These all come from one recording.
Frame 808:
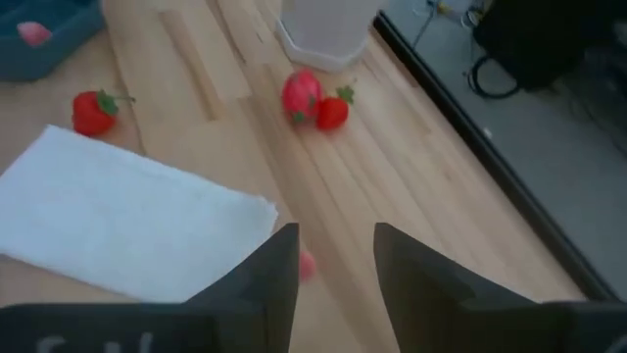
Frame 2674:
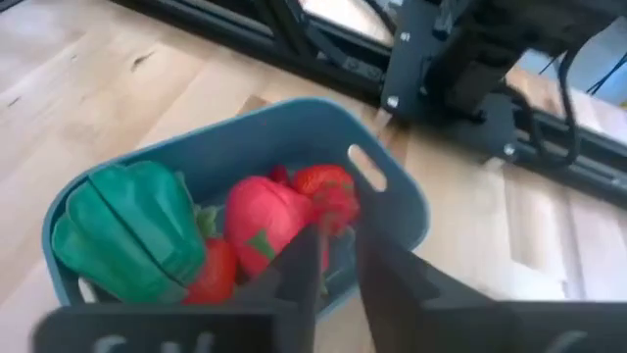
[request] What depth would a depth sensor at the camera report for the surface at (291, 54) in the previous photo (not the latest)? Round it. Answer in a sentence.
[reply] The estimated depth of the surface at (291, 54) in the previous photo (not the latest) from the camera is 43 cm.
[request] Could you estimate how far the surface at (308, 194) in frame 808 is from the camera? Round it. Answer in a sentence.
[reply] The z-distance from the camera to the surface at (308, 194) in frame 808 is 34 cm.
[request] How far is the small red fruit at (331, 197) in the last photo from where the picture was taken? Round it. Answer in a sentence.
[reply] The distance from the camera to the small red fruit at (331, 197) in the last photo is 17 cm.
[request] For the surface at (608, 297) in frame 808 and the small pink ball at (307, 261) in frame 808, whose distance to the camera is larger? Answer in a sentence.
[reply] When the surface at (608, 297) in frame 808 and the small pink ball at (307, 261) in frame 808 are compared by camera distance, the farther is the surface at (608, 297) in frame 808.
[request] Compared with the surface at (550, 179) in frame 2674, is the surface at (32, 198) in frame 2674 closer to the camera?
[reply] yes
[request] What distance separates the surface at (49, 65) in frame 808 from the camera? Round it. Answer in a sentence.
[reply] The surface at (49, 65) in frame 808 is at a depth of 33 cm.
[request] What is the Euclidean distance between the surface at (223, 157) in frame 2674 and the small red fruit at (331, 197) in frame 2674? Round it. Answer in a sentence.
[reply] The vector from the surface at (223, 157) in frame 2674 to the small red fruit at (331, 197) in frame 2674 has a length of 6 cm.
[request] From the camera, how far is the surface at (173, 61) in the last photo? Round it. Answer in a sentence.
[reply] The distance between the camera and the surface at (173, 61) in the last photo comes out to 26 cm.
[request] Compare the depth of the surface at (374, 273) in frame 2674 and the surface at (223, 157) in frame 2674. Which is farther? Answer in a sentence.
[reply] Looking at the surface at (374, 273) in frame 2674 and the surface at (223, 157) in frame 2674, the one further back is the surface at (223, 157) in frame 2674.
